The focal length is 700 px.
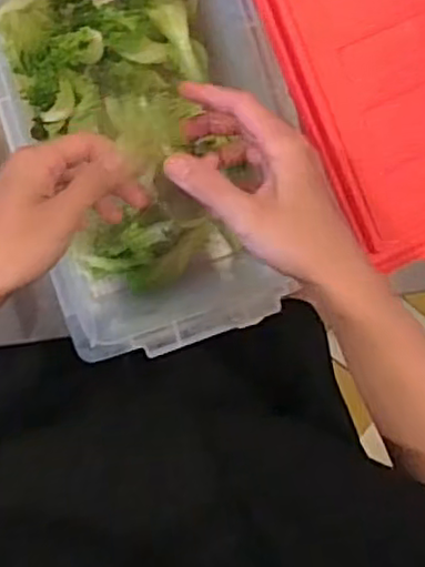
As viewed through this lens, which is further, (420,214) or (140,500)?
(420,214)

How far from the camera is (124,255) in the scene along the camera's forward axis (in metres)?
0.62

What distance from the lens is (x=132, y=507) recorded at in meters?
0.39

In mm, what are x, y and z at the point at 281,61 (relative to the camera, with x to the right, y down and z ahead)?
(51, -161, 499)

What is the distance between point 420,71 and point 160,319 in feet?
0.91

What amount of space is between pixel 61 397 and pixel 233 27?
0.32m

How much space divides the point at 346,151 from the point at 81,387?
0.893ft

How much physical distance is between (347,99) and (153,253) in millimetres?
217

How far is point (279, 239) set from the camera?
1.400ft

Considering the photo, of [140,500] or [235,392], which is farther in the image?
[235,392]

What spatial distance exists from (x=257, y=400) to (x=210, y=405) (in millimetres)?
32

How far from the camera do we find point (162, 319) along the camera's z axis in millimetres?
564

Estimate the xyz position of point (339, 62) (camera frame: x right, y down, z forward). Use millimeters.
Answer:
(94, -162, 507)

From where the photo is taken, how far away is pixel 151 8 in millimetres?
559

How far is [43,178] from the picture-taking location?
426 millimetres

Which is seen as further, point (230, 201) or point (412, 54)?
point (412, 54)

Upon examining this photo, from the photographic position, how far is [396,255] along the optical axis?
54.3cm

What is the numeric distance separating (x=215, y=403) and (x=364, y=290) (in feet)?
0.43

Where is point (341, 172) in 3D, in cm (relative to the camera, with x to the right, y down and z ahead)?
(9.5, -8.2, 52.4)

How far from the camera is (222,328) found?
56.5 centimetres

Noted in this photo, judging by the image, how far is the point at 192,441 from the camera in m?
0.44
